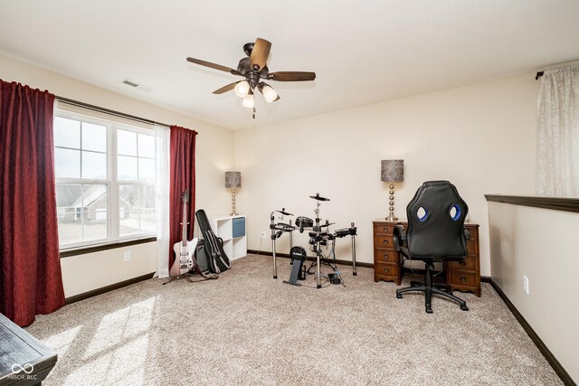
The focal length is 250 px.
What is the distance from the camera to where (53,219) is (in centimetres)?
247

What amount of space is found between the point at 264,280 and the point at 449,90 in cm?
344

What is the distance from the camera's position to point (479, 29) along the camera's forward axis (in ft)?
6.72

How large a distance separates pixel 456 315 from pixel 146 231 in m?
3.78

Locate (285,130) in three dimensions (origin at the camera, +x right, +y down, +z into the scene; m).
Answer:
(-0.07, -1.11, 4.53)

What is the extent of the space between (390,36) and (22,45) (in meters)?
3.15

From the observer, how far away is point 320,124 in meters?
4.20

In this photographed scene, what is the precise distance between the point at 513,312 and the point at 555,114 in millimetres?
2051

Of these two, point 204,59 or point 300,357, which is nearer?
point 300,357

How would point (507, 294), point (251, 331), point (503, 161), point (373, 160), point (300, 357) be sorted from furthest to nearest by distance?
point (373, 160), point (503, 161), point (507, 294), point (251, 331), point (300, 357)

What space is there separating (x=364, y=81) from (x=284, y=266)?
2.83m

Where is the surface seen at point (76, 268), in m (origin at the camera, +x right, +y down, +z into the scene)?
(-2.30, 0.81, 2.74)

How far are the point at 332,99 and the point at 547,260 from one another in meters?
2.81

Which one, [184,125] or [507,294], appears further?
[184,125]

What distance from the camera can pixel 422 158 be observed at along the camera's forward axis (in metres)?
3.45

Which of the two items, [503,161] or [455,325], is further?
[503,161]

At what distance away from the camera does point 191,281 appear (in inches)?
130

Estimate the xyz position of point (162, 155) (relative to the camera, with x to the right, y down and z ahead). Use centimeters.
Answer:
(-181, -54, 360)

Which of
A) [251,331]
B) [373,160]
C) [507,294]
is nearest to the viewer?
[251,331]

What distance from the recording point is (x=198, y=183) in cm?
424

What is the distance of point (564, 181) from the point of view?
8.36 feet

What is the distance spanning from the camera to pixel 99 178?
10.1ft

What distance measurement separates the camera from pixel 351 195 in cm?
393
